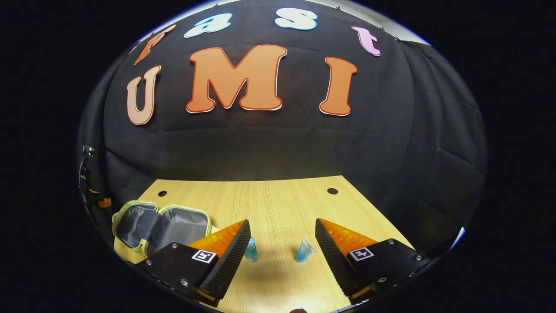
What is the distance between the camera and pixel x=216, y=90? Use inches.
About 16 inches.
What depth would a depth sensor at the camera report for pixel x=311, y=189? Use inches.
About 25 inches.
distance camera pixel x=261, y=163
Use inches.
About 25 inches.
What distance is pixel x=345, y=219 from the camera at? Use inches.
About 17 inches.
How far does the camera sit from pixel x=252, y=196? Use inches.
About 23 inches.
